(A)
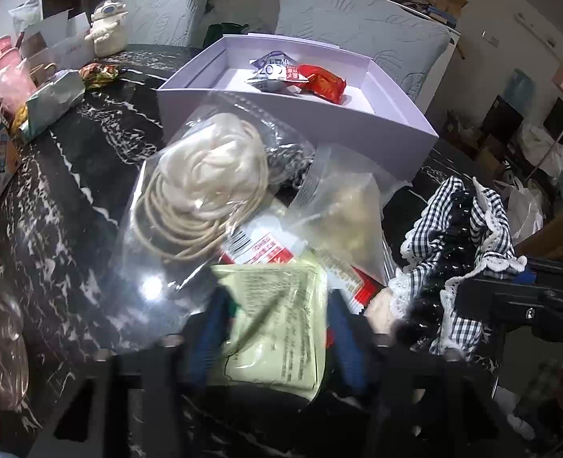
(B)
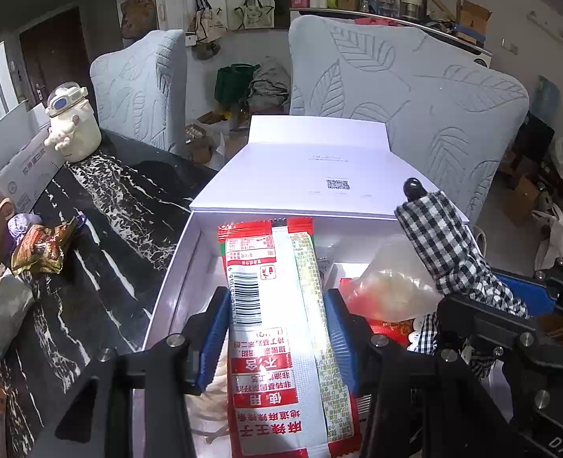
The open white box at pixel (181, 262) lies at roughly 14.9 centimetres from the camera.
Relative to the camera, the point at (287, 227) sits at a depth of 14.3 centimetres.
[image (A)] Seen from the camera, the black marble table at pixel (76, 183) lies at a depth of 15.3 centimetres.
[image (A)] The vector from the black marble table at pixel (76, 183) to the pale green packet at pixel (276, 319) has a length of 19.7 centimetres.
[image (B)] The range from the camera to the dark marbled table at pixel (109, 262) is 20.4 centimetres.
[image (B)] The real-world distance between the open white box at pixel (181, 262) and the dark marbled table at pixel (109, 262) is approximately 12.5 centimetres.
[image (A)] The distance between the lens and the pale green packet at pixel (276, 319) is 10.7 centimetres.
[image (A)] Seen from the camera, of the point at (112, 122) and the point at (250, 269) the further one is the point at (112, 122).
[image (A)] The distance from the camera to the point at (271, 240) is 13.8 centimetres.
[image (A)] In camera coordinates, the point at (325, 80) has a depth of 25.4 centimetres.
